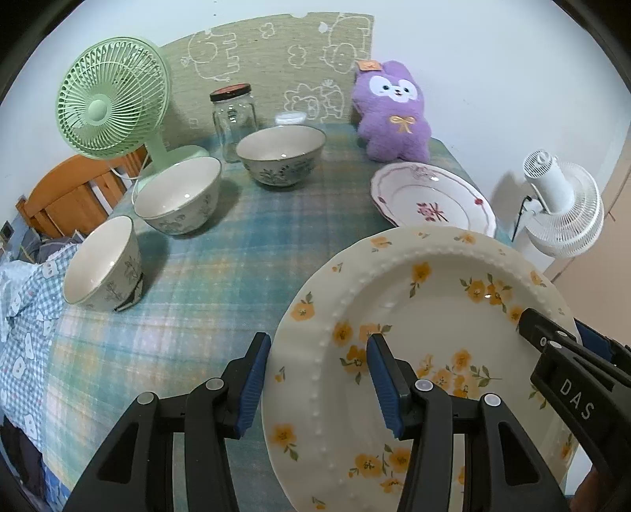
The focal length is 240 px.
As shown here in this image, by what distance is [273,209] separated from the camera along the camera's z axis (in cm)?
30.5

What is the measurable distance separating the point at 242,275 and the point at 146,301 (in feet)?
0.409

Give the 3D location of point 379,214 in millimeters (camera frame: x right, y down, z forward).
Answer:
(78, -76, 293)

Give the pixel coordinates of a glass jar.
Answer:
(232,117)

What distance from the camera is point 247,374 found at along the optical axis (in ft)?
0.270

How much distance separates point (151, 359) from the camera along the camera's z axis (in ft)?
0.630

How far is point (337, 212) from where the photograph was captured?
297 millimetres

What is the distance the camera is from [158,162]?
358mm

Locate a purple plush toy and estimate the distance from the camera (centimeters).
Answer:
(392, 114), 32.0 centimeters

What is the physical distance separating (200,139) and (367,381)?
586 millimetres

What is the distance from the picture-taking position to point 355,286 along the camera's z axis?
125 mm

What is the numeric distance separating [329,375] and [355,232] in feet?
0.655

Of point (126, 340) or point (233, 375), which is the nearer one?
point (233, 375)

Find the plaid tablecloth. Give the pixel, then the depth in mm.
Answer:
(237, 244), 273 mm

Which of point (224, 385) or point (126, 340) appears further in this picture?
point (126, 340)

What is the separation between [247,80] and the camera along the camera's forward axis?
35.9 centimetres

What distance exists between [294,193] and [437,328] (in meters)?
0.261

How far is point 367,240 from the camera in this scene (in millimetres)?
142

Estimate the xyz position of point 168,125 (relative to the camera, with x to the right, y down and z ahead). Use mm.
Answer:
(-355, -353, 412)

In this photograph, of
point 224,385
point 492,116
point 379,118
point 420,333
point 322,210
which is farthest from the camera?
point 492,116

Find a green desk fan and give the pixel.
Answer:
(114,98)
